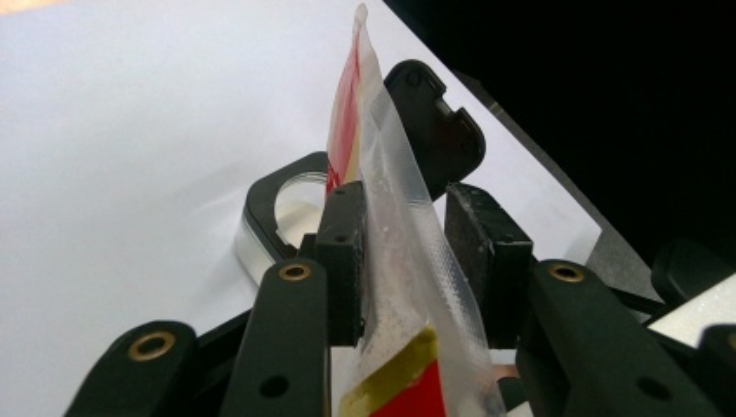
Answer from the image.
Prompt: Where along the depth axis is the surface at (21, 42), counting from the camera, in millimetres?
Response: 281 mm

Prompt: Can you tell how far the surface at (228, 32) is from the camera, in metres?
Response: 0.359 m

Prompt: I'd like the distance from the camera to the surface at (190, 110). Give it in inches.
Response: 12.3 in

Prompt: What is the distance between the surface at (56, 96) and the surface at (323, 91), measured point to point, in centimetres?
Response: 21.4 cm

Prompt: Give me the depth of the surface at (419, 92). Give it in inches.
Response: 8.2 in

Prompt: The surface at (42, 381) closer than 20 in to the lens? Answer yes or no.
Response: yes

